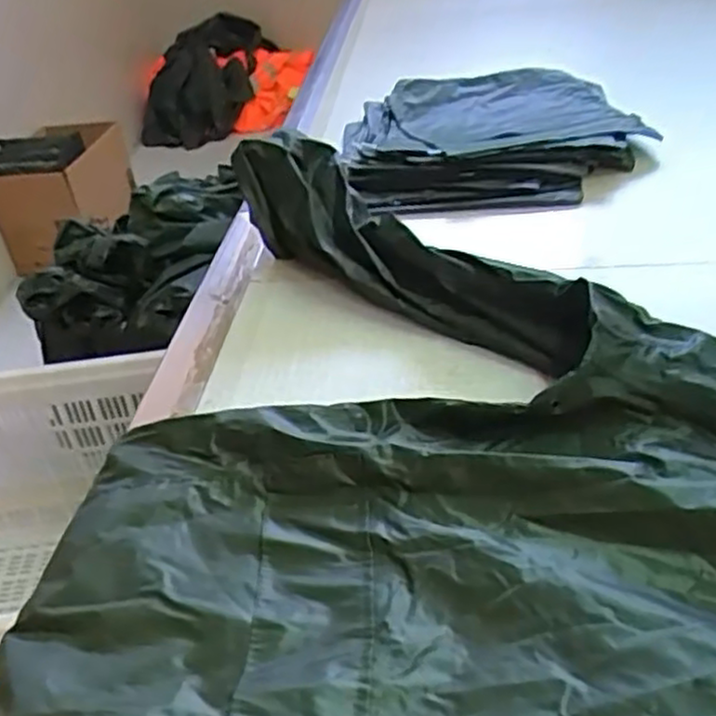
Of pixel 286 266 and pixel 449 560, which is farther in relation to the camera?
pixel 286 266

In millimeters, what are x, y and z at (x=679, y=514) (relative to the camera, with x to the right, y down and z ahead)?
(174, 85, 403)

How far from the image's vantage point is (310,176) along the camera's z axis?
0.725 meters

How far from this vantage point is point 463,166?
0.831 metres

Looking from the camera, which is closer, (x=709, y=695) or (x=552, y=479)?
(x=709, y=695)

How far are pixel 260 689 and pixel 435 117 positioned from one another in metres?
0.860

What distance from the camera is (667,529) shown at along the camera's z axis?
1.326 feet

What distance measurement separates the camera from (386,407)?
52.0 cm

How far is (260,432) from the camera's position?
493 mm

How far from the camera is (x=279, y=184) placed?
0.707m

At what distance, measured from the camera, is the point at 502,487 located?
0.444m

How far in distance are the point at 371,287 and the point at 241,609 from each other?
0.327 m

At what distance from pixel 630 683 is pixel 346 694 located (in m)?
0.131

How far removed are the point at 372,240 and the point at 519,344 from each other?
0.180 m

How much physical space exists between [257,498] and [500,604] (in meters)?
0.169

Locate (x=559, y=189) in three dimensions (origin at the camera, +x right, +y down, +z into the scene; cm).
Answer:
(22.3, -18.7, 82.1)

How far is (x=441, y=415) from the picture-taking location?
505mm

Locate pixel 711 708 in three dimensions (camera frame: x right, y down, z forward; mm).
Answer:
(153, 151, 321)

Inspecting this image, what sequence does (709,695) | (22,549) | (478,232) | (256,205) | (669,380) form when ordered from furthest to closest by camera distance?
(22,549)
(478,232)
(256,205)
(669,380)
(709,695)

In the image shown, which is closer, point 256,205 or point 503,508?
point 503,508

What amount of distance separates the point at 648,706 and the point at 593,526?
10.9 centimetres

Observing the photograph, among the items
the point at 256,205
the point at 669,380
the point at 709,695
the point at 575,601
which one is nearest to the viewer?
the point at 709,695

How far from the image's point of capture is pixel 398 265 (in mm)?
654
